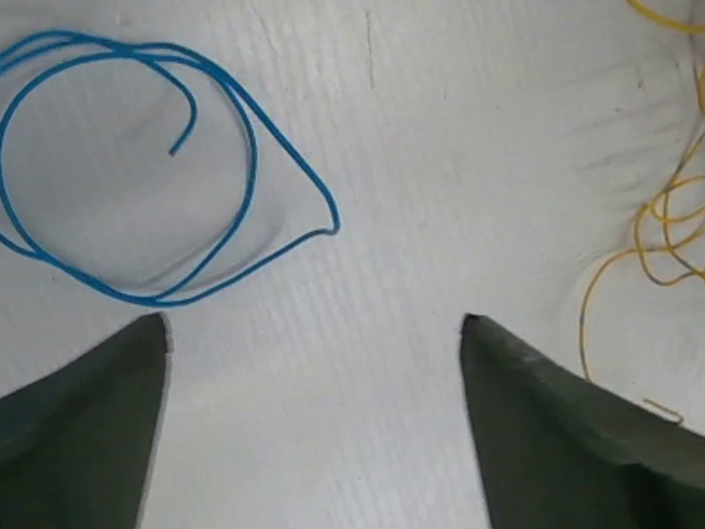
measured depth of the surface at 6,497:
74 millimeters.
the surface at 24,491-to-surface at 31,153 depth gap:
128 millimeters.
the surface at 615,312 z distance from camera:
291 millimeters.
